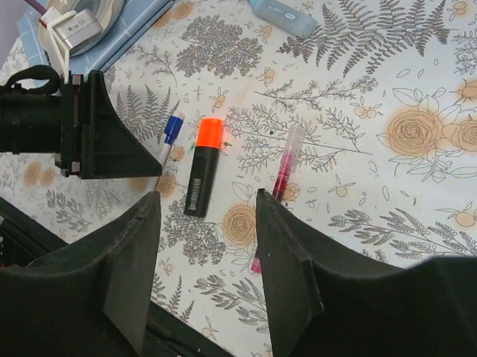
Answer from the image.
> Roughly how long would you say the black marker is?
10.5 centimetres
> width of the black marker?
2.5 centimetres
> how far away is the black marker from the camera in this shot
35.9 centimetres
